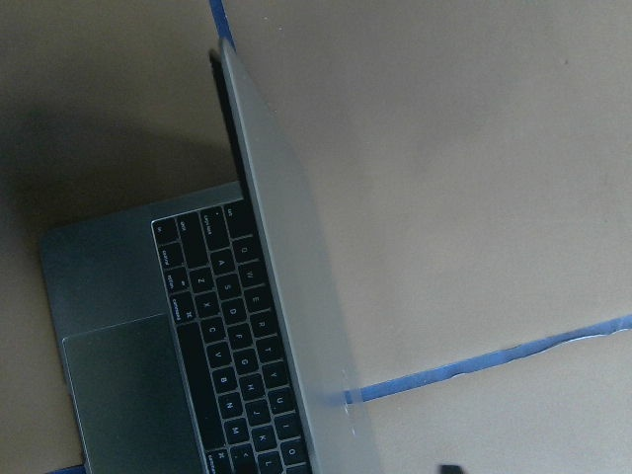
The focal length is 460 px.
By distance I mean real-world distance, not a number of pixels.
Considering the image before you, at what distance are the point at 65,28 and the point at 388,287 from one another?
13.12 inches

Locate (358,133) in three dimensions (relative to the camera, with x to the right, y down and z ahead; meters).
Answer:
(0.033, -0.081, 0.352)

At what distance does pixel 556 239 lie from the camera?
33.7 cm

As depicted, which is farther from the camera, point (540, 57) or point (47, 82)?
point (47, 82)

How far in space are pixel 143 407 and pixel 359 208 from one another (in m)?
0.22

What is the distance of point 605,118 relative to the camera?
339mm

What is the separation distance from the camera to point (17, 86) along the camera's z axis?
37.3cm

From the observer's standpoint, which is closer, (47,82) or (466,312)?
(466,312)

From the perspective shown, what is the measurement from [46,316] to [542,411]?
1.252ft

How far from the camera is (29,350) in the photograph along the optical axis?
0.36m

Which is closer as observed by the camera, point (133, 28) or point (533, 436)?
point (533, 436)

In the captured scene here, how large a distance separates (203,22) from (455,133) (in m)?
0.22

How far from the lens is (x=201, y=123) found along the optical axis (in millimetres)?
360

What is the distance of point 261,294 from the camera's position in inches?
13.13

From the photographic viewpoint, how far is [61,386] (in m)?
0.35

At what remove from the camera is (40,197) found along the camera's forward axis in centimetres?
36.7

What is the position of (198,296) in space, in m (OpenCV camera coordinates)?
(-0.086, 0.042, 0.336)

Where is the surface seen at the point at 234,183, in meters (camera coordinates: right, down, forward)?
(-0.062, -0.043, 0.350)

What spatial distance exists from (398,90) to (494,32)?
84 mm

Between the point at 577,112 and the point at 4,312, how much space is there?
467mm

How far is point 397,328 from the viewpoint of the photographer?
13.48 inches
